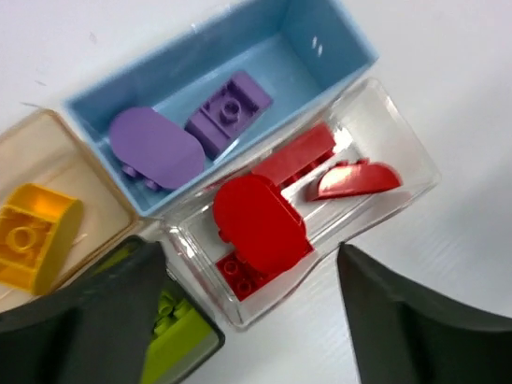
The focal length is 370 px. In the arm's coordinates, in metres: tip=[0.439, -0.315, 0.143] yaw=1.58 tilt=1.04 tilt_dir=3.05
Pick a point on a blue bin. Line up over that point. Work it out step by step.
Blue bin: at (292, 36)
Where the gripper would land: (233, 256)
Offset right in the picture ≈ 0.045 m
Offset up in the picture ≈ 0.164 m
Picture right, in the arm's axes = (cos(yaw), sin(yaw)) = (cos(1.58), sin(1.58)) = (-0.009, 1.000)
Picture up, in the arm's axes = (-sin(yaw), cos(yaw)) = (-1.000, -0.009)
Move = offset right × picture right + offset up × picture up = 0.045 × (-0.009, 1.000) + 0.164 × (-1.000, -0.009) = (-0.164, 0.044) m
New position = tip + move = (0.439, -0.315) + (-0.164, 0.044) = (0.275, -0.271) m
Distance to move = √((-0.164)² + 0.044²) = 0.170 m
Already lined up (within 0.02 m)? 0.170 ≥ 0.02, so no
